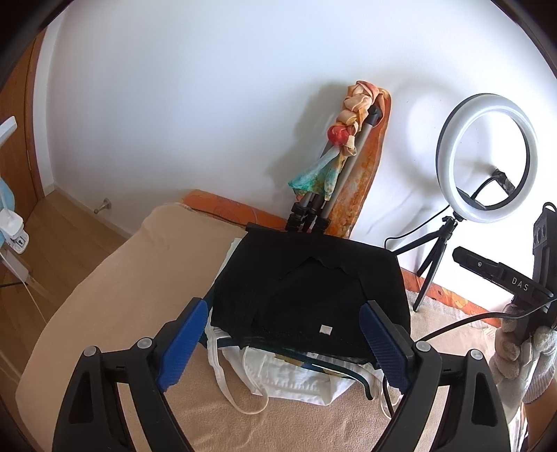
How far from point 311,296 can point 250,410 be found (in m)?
0.152

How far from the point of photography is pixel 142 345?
6.3 centimetres

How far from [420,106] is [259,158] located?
0.343 m

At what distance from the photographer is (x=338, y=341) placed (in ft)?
0.703

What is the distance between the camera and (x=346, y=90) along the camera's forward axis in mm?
299

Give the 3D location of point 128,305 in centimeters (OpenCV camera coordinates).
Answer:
(-20.4, 8.8, 22.3)

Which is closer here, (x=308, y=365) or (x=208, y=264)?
(x=308, y=365)

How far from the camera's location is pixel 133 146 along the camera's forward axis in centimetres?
46.2

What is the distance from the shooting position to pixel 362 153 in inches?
13.63

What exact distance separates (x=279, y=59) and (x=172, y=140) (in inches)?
12.36

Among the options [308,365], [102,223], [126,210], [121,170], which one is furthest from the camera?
[102,223]

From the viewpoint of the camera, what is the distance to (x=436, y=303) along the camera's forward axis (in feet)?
1.348

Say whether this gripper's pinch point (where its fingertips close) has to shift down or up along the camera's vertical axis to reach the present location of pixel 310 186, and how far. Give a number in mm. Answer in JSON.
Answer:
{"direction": "up", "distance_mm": 127}

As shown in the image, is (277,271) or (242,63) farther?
(242,63)

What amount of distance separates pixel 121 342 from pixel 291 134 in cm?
43.8

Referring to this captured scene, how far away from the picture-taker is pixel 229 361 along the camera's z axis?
0.202 m

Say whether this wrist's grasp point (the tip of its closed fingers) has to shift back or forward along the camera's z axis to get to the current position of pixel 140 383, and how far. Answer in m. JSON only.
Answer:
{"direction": "back", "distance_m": 0.085}

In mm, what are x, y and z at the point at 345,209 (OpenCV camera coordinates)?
(127, -60, 403)

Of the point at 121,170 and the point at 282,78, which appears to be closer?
the point at 282,78

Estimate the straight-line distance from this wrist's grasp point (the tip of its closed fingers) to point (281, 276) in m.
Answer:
0.108

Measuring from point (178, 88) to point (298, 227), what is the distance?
42.0 centimetres

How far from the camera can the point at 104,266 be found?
246mm

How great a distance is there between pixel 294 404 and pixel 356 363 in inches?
3.50

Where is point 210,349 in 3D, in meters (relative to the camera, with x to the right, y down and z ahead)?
(-0.068, 0.105, 0.179)

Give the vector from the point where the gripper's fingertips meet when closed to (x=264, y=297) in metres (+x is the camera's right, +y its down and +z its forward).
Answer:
(-0.017, 0.022, 0.077)

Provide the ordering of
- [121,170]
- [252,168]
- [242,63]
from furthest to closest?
1. [121,170]
2. [252,168]
3. [242,63]

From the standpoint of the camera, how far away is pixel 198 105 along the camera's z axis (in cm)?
37.2
